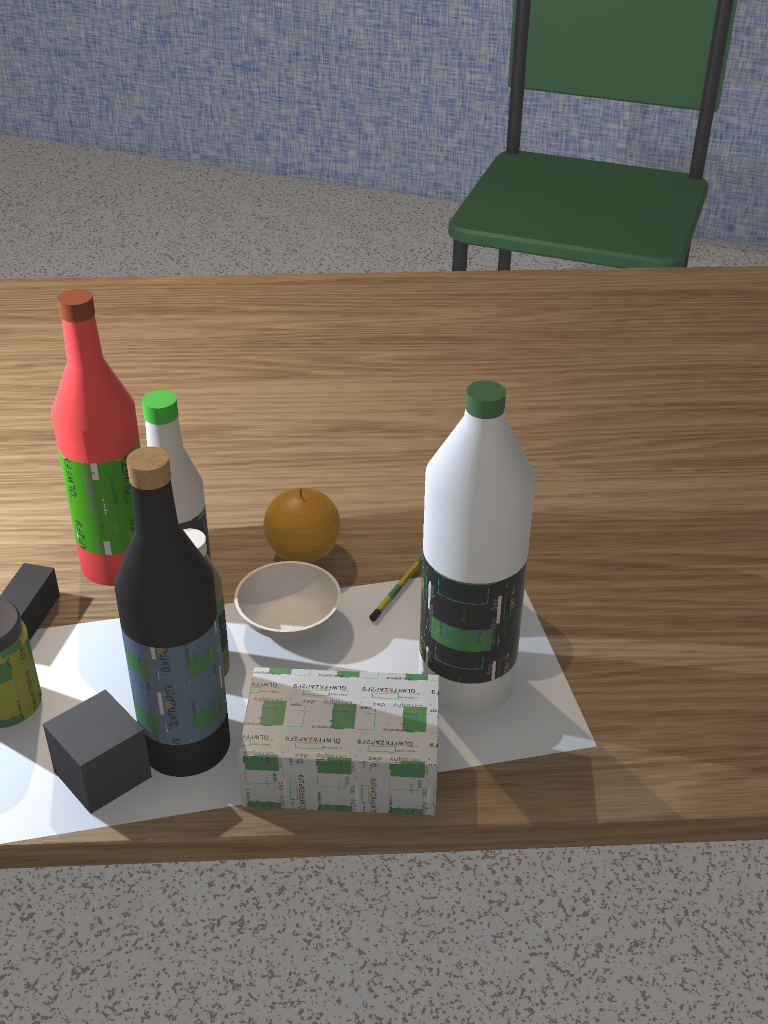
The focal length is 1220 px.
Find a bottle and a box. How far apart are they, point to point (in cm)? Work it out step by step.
Bottle: at (94, 443), depth ≈ 111.6 cm
Box: at (340, 741), depth ≈ 98.0 cm
Gap in the image plane ≈ 33.6 cm
Depth gap = 111.6 - 98.0 = 13.6 cm
Straight-line distance = sqrt(gap in the image plane^2 + depth gap^2) = sqrt(33.6^2 + 13.6^2) = 36.2 cm
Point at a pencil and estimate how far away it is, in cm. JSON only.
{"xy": [396, 589], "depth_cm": 120.9}
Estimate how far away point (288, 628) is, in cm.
116.8
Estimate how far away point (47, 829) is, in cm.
98.6
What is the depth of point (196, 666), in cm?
96.1
